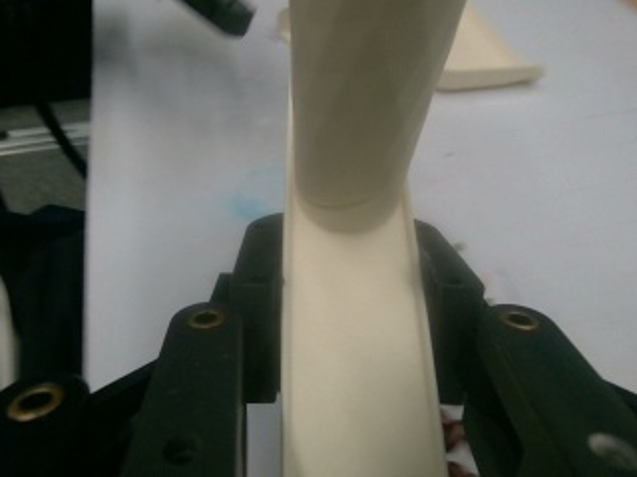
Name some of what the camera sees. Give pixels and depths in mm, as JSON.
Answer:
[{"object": "dustpan", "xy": [480, 54], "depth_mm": 350}, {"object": "brush", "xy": [357, 328], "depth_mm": 81}]

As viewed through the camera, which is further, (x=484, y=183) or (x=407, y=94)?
(x=484, y=183)

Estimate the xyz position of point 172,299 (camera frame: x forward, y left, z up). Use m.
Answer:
(0.208, 0.071, -0.030)

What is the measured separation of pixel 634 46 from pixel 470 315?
42.9cm

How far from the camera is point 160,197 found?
245 millimetres

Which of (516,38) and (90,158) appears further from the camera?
(516,38)

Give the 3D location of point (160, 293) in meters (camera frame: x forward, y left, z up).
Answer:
(0.209, 0.078, -0.027)

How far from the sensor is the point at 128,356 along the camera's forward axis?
189mm

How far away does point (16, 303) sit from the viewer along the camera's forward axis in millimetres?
245

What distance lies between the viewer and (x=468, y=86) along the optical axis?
0.325 meters

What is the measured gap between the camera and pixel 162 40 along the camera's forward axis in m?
0.342

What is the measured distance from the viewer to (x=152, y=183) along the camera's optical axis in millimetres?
251

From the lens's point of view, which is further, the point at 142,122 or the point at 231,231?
the point at 142,122

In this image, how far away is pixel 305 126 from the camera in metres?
0.084

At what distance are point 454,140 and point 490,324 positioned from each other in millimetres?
243

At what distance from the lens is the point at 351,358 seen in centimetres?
7.7

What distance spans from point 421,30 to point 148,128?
253mm

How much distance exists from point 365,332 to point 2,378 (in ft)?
0.713
